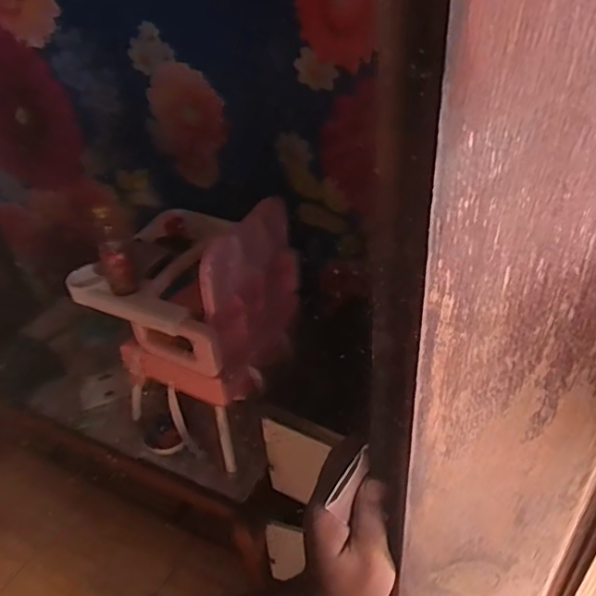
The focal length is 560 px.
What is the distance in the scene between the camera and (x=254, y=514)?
125.7cm

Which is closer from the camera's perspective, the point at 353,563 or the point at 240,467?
the point at 353,563

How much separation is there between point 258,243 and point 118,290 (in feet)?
0.976

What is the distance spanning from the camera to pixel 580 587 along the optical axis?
39.5 centimetres

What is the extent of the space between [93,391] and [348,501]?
4.315ft

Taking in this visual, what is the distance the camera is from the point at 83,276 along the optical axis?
121.2cm

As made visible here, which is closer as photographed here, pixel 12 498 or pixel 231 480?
pixel 231 480

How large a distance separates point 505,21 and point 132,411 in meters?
1.358

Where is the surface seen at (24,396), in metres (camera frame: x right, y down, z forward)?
(-0.806, 0.290, 1.651)

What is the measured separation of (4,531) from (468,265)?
1.887 meters

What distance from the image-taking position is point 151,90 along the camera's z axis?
1180 millimetres

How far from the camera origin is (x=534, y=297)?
0.771 ft

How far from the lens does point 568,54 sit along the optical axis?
176mm

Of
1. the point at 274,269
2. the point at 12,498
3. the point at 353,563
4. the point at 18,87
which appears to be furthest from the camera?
the point at 12,498

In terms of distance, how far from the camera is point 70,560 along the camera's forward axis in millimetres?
1612

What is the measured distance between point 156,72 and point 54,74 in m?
0.434

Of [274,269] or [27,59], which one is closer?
[274,269]

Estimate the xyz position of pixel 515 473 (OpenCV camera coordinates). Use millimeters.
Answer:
(121, 98, 312)

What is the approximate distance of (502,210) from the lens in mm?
211

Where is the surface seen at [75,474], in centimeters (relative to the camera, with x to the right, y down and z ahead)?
(-66.2, 52.5, 166.7)

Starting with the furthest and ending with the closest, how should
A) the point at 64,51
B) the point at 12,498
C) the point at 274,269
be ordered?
the point at 12,498, the point at 64,51, the point at 274,269

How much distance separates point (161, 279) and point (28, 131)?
32.64 inches

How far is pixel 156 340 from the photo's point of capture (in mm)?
1168
